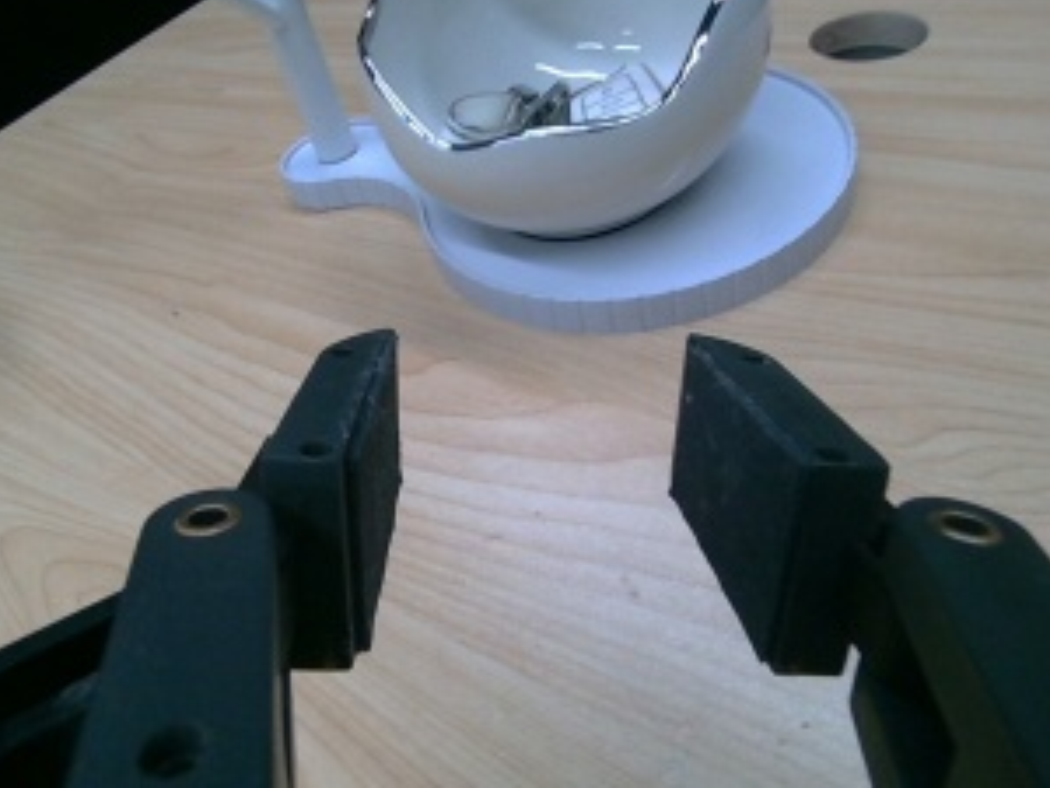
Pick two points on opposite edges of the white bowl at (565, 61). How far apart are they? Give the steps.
True span ≈ 11.8 cm
Edge pixels: (372, 92), (754, 92)
Apparent span = 754 - 372 = 382 px
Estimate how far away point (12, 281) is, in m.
0.390
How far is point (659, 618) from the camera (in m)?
0.187
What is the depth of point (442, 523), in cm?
22.2
